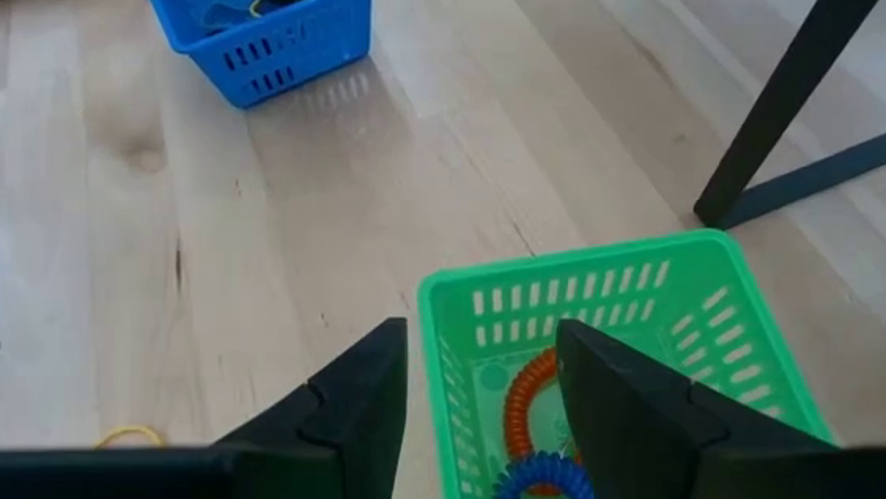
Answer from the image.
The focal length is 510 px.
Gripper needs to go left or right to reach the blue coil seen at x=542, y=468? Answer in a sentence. Horizontally, the blue coil seen at x=542, y=468 is offset from the gripper to the right.
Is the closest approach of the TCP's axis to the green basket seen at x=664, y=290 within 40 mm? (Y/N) N.
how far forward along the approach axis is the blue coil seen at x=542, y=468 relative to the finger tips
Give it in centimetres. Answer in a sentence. Along the gripper's pointing direction, the blue coil seen at x=542, y=468 lies ahead of the fingertips by 4.2 cm.
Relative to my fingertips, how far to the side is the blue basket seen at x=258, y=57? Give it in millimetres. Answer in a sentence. The left-right offset of the blue basket seen at x=258, y=57 with respect to the end effector is 109 mm to the left.
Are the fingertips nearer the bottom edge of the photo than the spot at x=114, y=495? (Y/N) N.
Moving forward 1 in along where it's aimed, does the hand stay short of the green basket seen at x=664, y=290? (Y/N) Y.
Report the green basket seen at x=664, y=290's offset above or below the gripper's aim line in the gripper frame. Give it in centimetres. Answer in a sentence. The up/down offset of the green basket seen at x=664, y=290 from the tool axis, in gripper coordinates, is 2.8 cm down.
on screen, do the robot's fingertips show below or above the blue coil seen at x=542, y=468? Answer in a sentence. In the image, the robot's fingertips are above the blue coil seen at x=542, y=468.
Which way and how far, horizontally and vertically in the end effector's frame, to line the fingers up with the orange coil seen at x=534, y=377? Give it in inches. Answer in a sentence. To center the orange coil seen at x=534, y=377 on the tool axis, the gripper moves 1.1 in to the right and 2.5 in down.
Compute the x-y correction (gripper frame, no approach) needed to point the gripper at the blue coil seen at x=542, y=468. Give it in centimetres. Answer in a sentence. To line the gripper up with the blue coil seen at x=542, y=468 in its own frame, it should move 2.4 cm to the right and 7.5 cm down.
